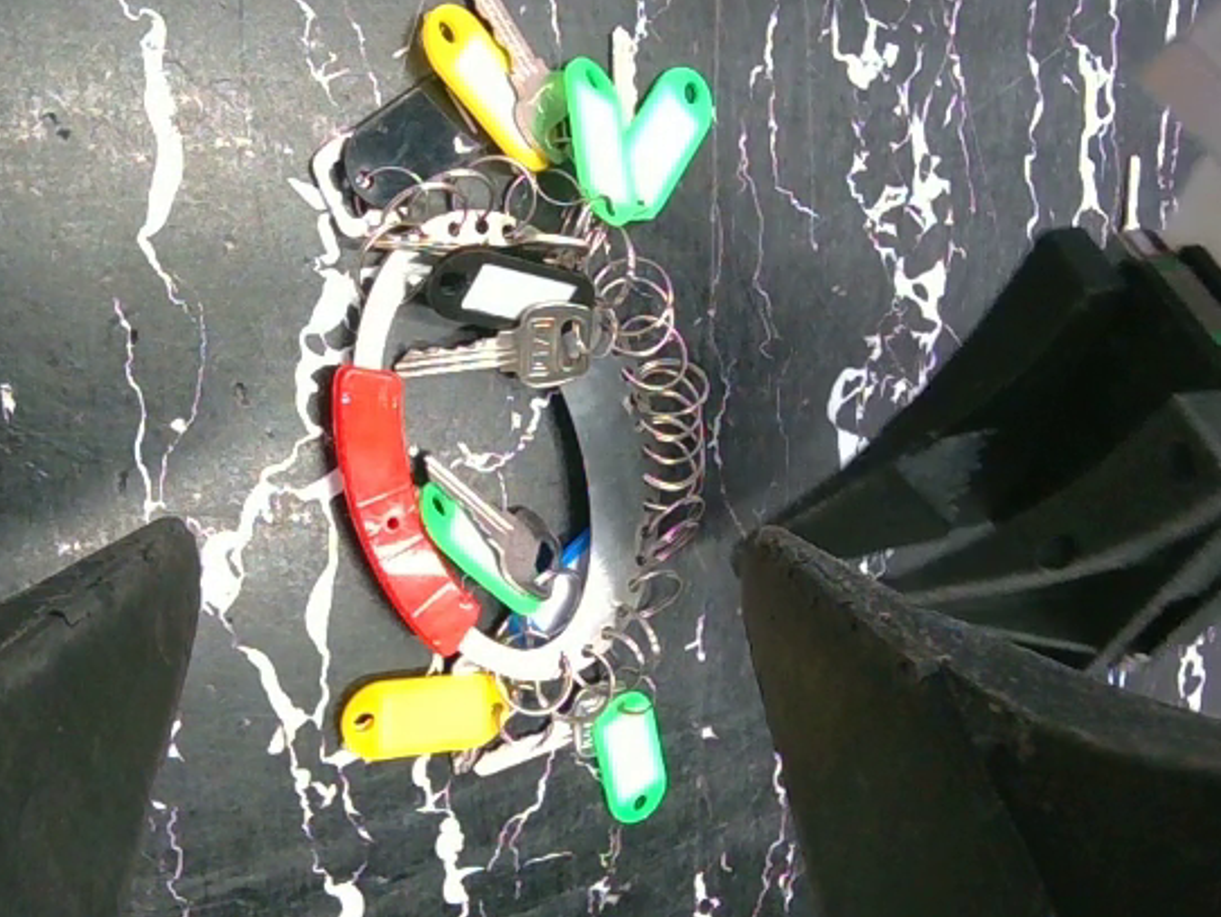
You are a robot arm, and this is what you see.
Working up from the photo's lower edge, would the yellow key at x=411, y=715 be met sooner than the green key at x=449, y=528?
Answer:
yes
Laying a cloth over one half of the frame, right or left, which half leaves the yellow key at x=411, y=715 uncovered?
Answer:
right
Would lifting the yellow key at x=411, y=715 straight up in the picture leave it on the left side of the image?
Answer:
yes
